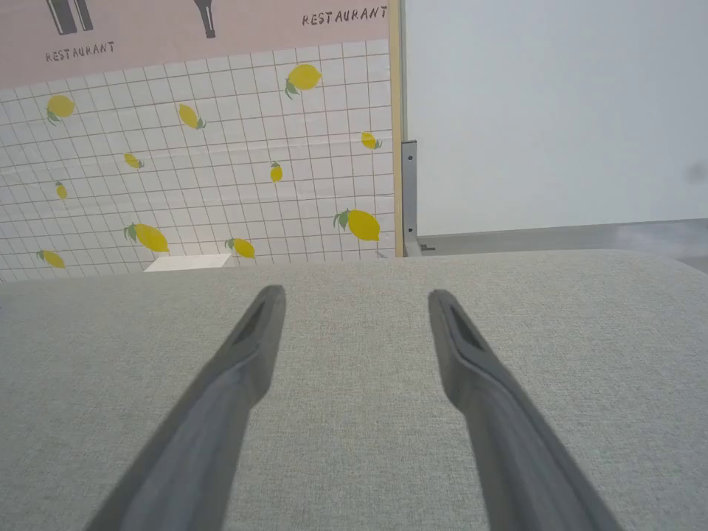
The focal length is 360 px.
(1) For my depth test, please say which of pixel 548,358 and pixel 386,246 is the farther object.
Solution: Pixel 386,246
(2) Please determine how far apart pixel 598,209 and pixel 418,34 are. Roughly is fine.
Solution: Roughly 72 centimeters
(3) Let me know whether pixel 352,88 is farther from the camera than 160 centimeters. Yes or no?
Solution: No
